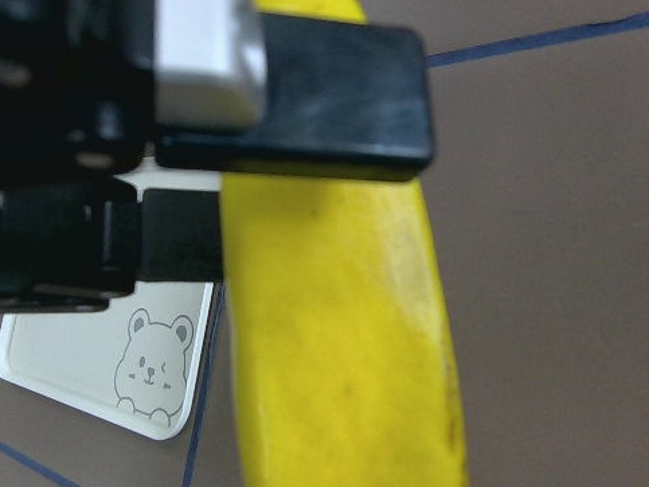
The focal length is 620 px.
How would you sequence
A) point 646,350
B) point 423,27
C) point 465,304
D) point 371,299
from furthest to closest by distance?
point 423,27 > point 465,304 > point 646,350 > point 371,299

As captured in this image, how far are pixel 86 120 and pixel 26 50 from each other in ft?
0.039

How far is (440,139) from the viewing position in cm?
43.6

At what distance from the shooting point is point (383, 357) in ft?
0.353

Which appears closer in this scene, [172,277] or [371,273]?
[371,273]

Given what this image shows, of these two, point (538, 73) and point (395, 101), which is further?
point (538, 73)

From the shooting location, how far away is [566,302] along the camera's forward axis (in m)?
0.360

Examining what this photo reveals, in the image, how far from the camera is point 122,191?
0.166m

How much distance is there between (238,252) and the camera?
113 millimetres

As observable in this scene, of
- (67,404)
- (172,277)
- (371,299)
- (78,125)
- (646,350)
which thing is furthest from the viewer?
(67,404)

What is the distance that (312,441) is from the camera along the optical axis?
102mm

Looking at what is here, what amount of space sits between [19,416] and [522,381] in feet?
1.936

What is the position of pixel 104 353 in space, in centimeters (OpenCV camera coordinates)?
(-22.6, 11.2, 62.5)

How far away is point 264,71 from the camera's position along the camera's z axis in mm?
80

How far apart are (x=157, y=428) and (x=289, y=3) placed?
0.491 m

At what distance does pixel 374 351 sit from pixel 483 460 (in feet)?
0.966

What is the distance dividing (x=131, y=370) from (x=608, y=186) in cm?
44.5

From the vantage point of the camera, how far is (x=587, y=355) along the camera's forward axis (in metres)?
0.346

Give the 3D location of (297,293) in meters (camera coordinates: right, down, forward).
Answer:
(-0.005, 0.009, 0.109)

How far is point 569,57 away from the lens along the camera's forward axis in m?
0.391

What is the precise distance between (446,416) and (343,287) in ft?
0.092

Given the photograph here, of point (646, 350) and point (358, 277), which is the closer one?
point (358, 277)

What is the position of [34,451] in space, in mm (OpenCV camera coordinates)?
(-320, 229, 668)
